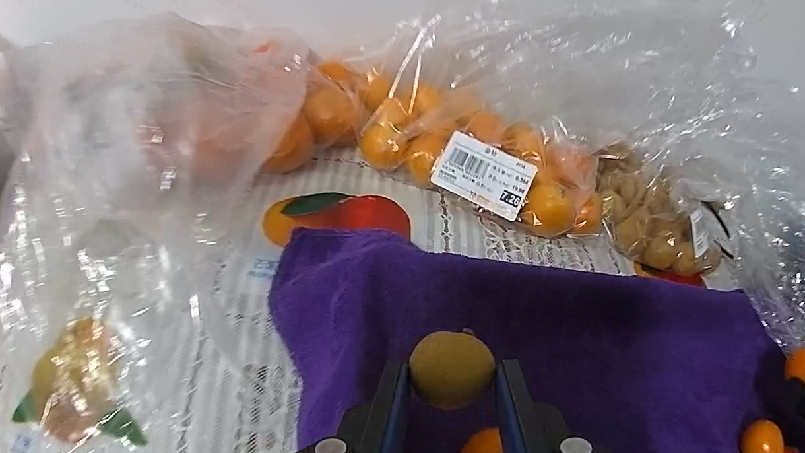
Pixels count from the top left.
In a top-bottom mirrored copy of this photo, which side shows the purple cloth at (590, 326), left or right?
Options: right | left

right

Say someone nudges the purple cloth at (590, 326) straight toward the middle of the picture. Would it slide right or left?
Options: right | left

left

